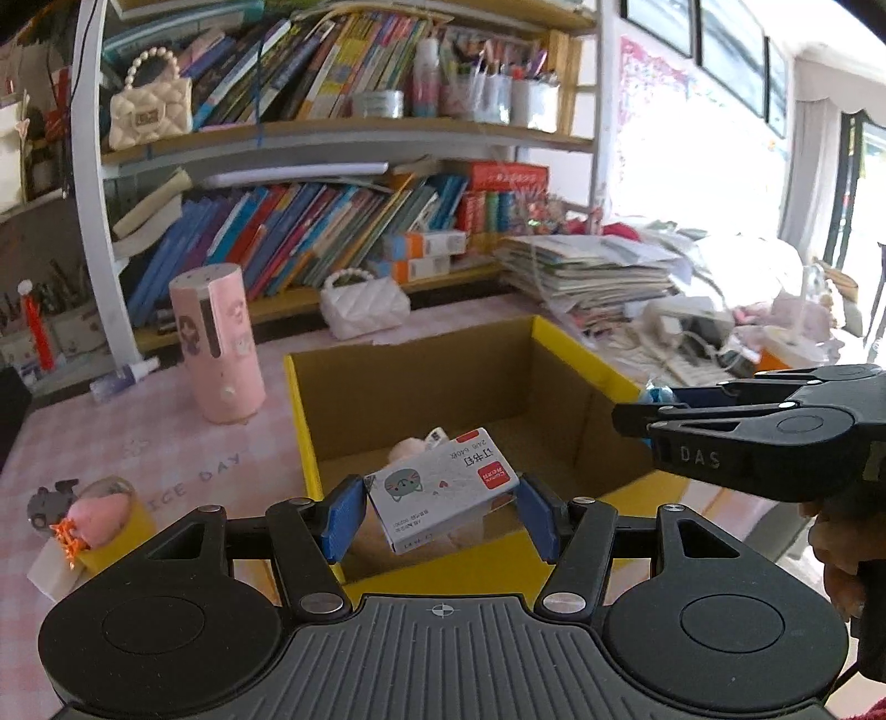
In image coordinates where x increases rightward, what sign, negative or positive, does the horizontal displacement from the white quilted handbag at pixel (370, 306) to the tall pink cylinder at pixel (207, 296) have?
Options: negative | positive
negative
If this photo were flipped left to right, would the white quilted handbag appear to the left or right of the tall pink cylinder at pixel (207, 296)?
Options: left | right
left
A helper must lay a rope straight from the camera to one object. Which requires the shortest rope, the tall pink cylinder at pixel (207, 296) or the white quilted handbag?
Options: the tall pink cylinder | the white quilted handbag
the tall pink cylinder
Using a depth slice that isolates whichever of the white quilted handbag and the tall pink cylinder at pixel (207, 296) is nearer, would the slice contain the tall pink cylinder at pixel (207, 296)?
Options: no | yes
yes
